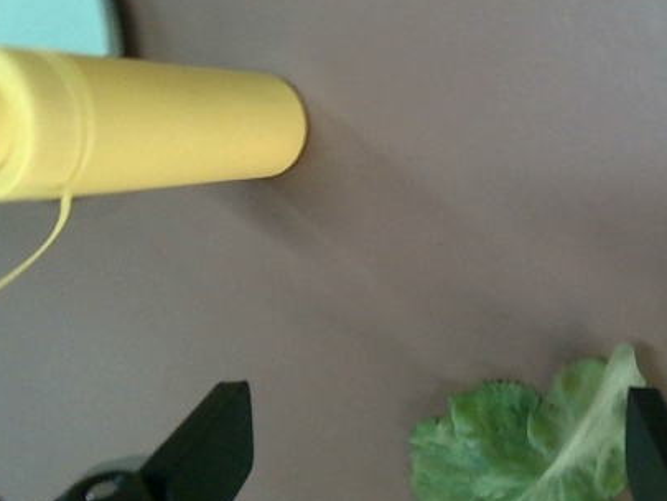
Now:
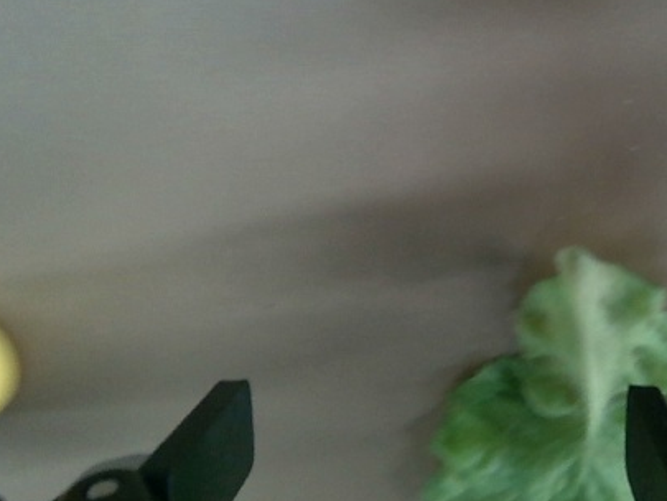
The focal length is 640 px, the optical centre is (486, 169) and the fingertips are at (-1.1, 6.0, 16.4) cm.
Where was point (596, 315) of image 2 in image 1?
[611, 397]
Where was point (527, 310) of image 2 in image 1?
[571, 370]
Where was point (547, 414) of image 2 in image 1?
[530, 441]
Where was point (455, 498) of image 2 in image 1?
[434, 444]
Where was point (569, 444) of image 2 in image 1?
[525, 473]
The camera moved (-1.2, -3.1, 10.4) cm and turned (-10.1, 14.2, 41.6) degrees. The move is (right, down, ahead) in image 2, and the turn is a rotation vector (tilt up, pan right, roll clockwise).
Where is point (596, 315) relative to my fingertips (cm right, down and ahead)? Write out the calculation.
Match in image 1: (611, 397)
Lens distortion: small
With the camera's turn undone = (611, 397) rotated by (10.1, -14.2, -41.6) degrees = (535, 203)
Parallax in y = 203 − 315 = -112 px
Pixels from centre = 203 − 169 = 34 px
Depth = (focal length × move down − pixels from centre × move ahead) ÷ parallax = (640 × (-3.1) − 34 × 10.4) ÷ (-112) = (-1984 − 353.6) ÷ (-112) = -2337.6 ÷ (-112) = 20.9 cm
Right of the camera = (x − centre x) × depth ÷ focal length = (596 − 486) × 20.9 ÷ 640 = 3.6 cm
Down from the camera = (y − centre y) × depth ÷ focal length = (315 − 169) × 20.9 ÷ 640 = 4.8 cm
From the fingertips = (right, down, depth) − fingertips = (3.6, 4.8, 20.9) − (-1.1, 6.0, 16.4) = (4.7, -1.2, 4.5) cm
If I closed now, would that point be between the fingertips? no
